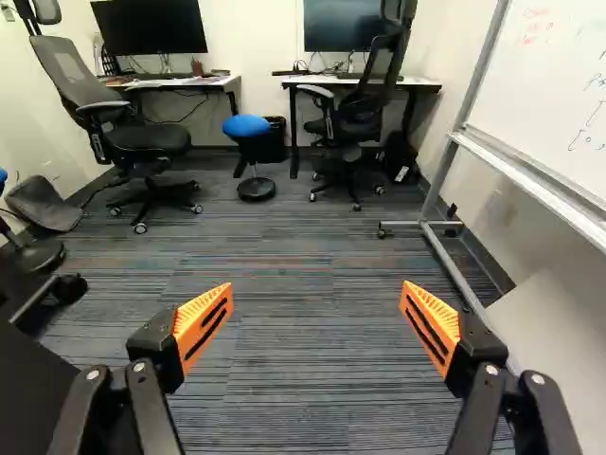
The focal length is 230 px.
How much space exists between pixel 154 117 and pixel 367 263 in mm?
2702

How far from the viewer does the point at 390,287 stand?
123.5 centimetres

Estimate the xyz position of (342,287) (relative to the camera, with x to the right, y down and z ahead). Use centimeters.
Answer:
(17.2, 27.7, 123.6)

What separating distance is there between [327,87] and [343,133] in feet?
1.845

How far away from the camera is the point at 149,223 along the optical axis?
165.4 centimetres

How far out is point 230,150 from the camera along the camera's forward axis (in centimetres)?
269.1

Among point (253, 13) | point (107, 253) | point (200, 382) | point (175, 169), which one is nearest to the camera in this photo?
point (200, 382)

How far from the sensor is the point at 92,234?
1554 mm

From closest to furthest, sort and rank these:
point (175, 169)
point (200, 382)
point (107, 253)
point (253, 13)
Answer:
point (200, 382), point (107, 253), point (253, 13), point (175, 169)

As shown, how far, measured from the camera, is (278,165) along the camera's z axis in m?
2.457

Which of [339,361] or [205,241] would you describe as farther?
[205,241]

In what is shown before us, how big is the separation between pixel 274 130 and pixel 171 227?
4.445 feet

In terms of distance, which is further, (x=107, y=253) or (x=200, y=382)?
(x=107, y=253)

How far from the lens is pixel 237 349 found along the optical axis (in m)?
0.985

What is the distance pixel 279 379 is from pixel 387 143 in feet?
7.822

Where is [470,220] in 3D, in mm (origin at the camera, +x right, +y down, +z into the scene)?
(1041, -109, 1460)

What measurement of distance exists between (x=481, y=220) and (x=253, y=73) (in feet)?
7.501

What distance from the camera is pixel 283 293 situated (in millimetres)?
1207

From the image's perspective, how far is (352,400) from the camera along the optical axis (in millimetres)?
841

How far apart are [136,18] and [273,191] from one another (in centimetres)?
165.6

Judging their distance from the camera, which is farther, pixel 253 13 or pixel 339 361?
pixel 253 13

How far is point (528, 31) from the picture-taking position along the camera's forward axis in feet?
2.384

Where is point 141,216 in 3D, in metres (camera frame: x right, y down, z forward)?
(-1.228, -0.149, 1.623)
